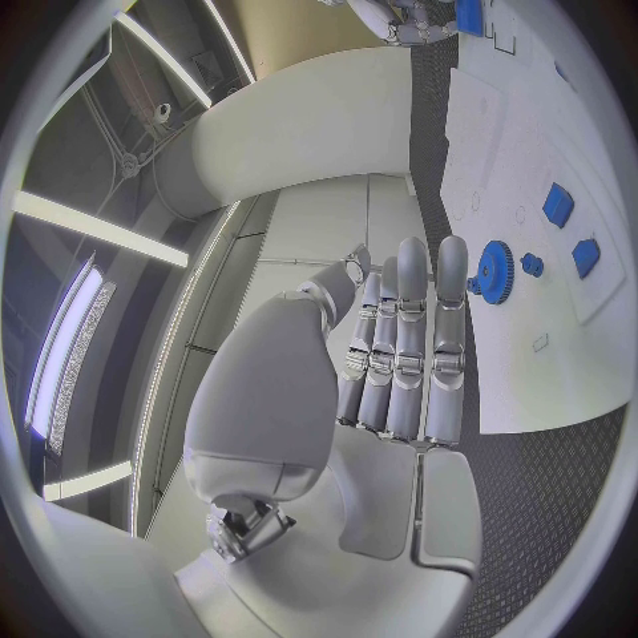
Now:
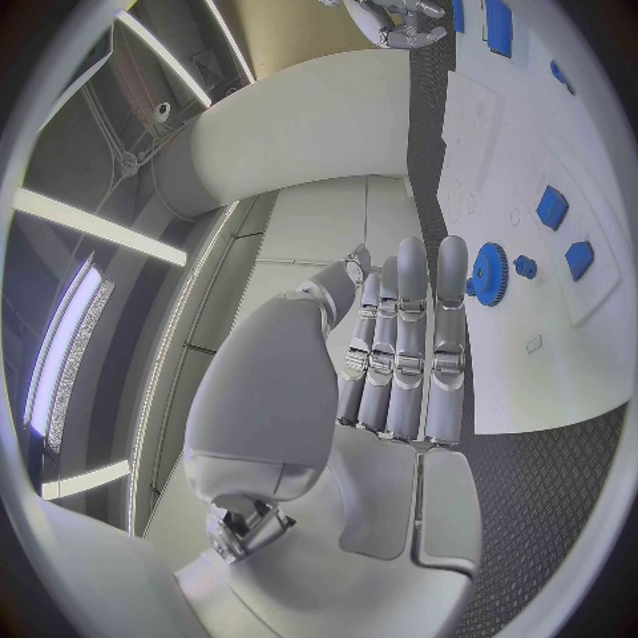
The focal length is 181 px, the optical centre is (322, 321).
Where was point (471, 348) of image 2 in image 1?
[476, 347]
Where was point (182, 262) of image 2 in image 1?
[184, 263]
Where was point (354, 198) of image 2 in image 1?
[355, 197]
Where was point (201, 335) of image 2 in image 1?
[203, 335]
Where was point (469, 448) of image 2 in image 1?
[474, 448]
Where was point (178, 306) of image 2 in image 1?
[180, 306]
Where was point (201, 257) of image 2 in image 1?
[202, 257]
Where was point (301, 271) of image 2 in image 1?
[304, 271]
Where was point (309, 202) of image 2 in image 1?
[310, 202]
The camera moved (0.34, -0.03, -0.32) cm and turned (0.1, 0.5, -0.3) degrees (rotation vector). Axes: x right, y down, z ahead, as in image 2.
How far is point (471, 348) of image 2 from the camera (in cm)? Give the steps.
In image 1: (476, 347)
Lens distortion: too large to triangulate
Depth by eye ≈ 21.8 cm
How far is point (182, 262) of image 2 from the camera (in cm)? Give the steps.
In image 1: (184, 263)
Lens distortion: too large to triangulate
Depth by eye ≈ 126.2 cm
